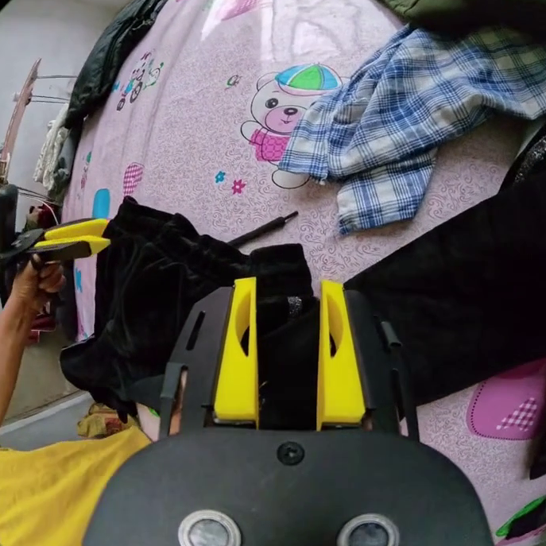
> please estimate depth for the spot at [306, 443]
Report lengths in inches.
1.7 inches
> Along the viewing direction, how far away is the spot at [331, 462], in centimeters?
4.0 centimeters
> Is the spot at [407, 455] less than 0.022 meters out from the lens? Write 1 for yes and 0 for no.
0
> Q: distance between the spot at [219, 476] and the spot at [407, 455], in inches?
1.8 inches
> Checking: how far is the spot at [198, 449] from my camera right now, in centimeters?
4.3 centimeters
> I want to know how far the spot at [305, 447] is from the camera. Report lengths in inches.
1.7 inches
